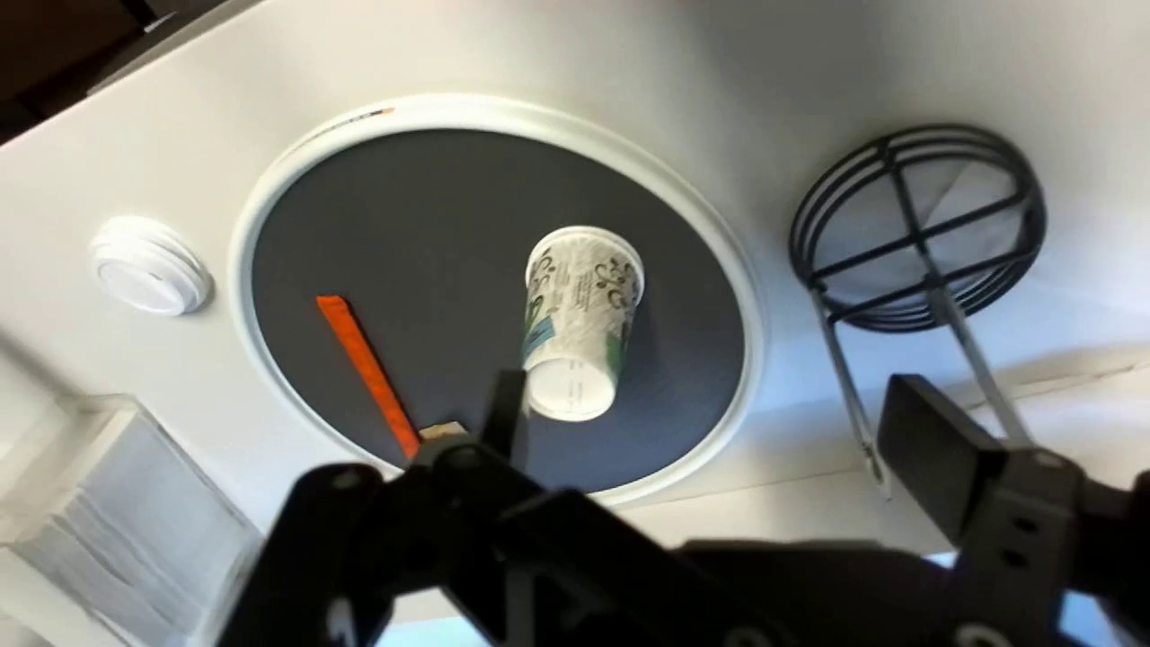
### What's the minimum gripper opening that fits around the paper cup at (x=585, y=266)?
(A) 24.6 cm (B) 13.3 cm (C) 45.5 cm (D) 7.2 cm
(D)

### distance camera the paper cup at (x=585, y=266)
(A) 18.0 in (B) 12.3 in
(A)

